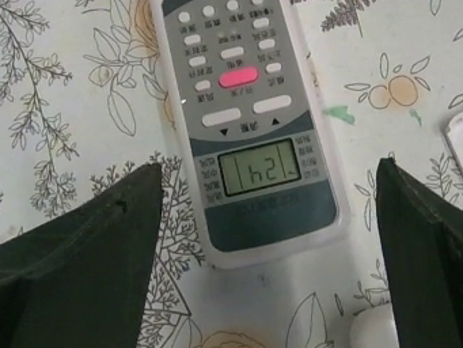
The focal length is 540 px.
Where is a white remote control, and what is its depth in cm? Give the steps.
Pixel: (265, 173)
Edge pixels: (174, 108), (309, 78)
Size in pixels = sqrt((309 - 174)^2 + (108 - 78)^2) = 138 px
True size: about 5.1 cm
Distance from the camera = focal length * true size / size in pixels = 540 * 5.1 / 138 = 20.0 cm
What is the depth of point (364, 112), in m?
0.211
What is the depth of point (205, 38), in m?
0.203
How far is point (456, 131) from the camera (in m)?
0.203
